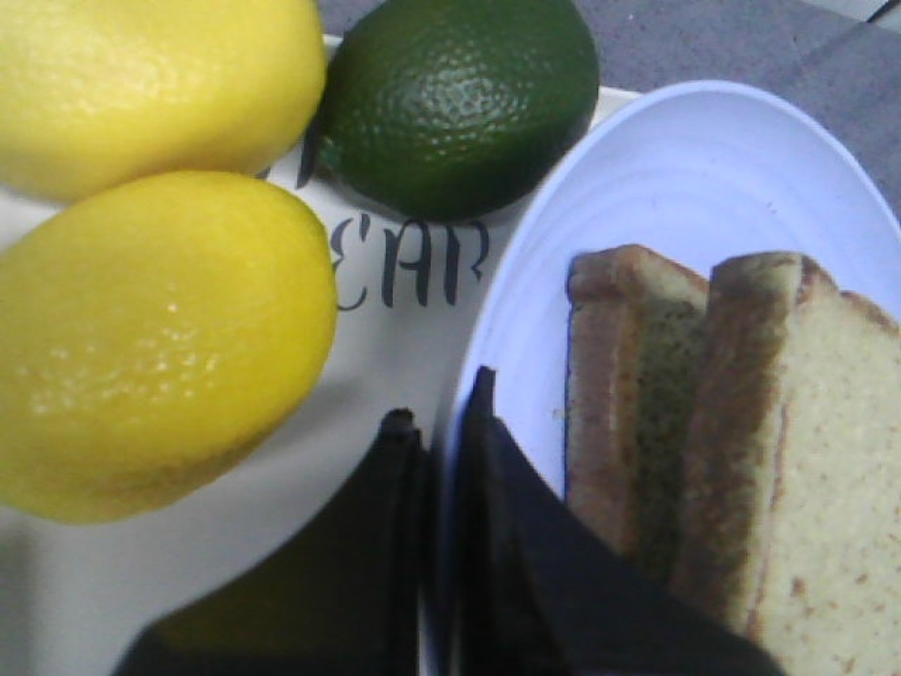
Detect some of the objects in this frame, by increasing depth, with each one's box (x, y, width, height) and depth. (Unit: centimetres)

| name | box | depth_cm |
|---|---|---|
| yellow lemon | [0, 170, 336, 352] | 12.4 |
| yellow lemon | [0, 0, 327, 200] | 13.1 |
| bread slice | [670, 252, 231, 424] | 13.8 |
| white plate | [0, 146, 527, 530] | 14.3 |
| bread slice | [565, 245, 142, 337] | 16.9 |
| white plate | [438, 82, 463, 412] | 19.6 |

